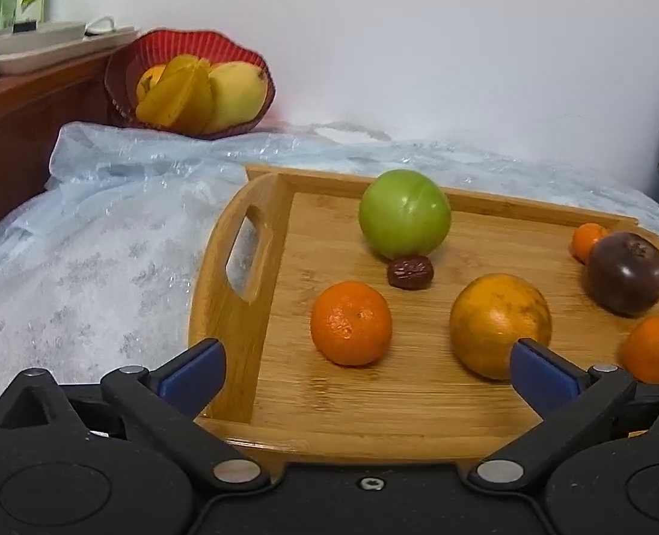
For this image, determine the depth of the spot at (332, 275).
~28.3 centimetres
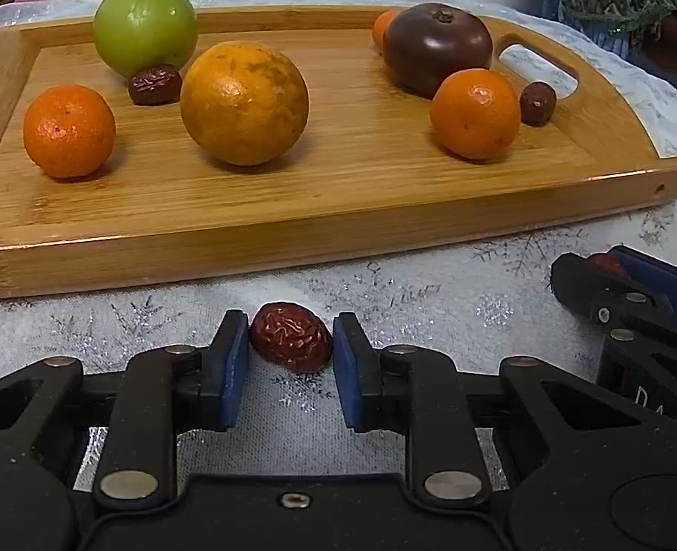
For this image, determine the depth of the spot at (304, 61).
~33.3 centimetres
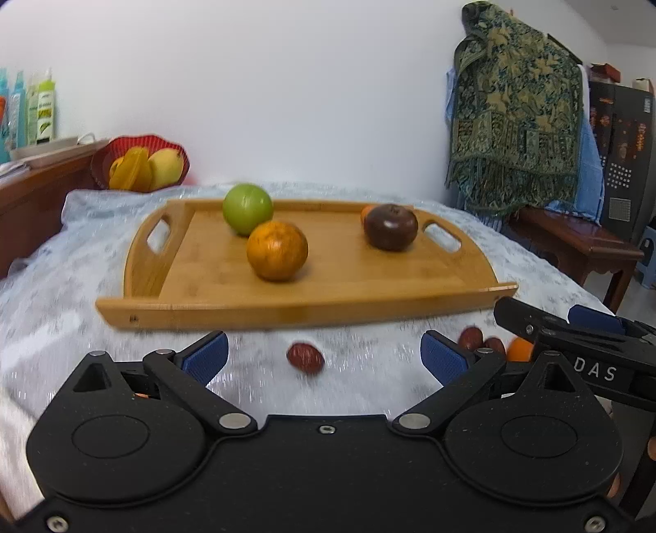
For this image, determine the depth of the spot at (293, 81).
~66.4 centimetres
